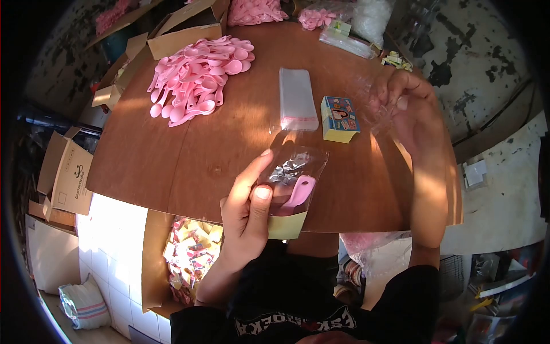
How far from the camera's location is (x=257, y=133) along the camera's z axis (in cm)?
34.7

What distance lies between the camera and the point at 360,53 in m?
0.496

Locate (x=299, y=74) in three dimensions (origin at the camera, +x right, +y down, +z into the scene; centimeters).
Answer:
(4.4, -26.4, 40.3)

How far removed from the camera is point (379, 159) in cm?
37.2

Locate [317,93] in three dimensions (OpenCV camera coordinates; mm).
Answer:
(86, -209, 404)

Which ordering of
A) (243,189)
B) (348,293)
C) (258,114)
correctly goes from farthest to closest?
(348,293) → (258,114) → (243,189)

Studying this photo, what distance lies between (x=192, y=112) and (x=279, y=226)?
0.299 meters

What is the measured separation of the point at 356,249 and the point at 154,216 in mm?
925

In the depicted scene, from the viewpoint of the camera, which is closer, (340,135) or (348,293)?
(340,135)

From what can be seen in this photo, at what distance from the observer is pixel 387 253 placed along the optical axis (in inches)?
18.04

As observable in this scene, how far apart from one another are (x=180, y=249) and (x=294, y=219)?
2.801 feet

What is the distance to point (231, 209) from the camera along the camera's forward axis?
174 millimetres

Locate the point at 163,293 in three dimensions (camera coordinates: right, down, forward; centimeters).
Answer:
(-71.8, 70.3, 70.7)

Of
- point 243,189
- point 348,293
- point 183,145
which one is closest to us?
point 243,189

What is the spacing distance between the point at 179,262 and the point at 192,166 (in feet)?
2.589

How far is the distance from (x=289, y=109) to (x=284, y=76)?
0.358 feet

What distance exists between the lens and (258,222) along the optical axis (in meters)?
0.180

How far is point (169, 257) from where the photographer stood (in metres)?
0.765

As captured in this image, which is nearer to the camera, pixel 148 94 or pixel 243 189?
pixel 243 189

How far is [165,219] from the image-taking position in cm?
80.6

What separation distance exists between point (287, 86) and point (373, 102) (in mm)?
283

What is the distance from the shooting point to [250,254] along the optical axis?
19.2 centimetres

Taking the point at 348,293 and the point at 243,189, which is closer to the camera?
the point at 243,189
